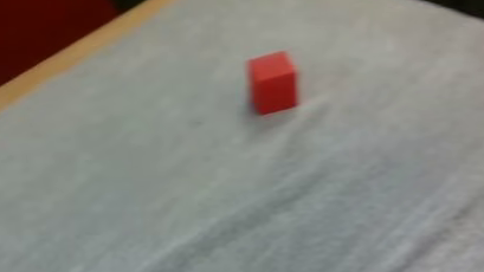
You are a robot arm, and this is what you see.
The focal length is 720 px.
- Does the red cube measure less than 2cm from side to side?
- no
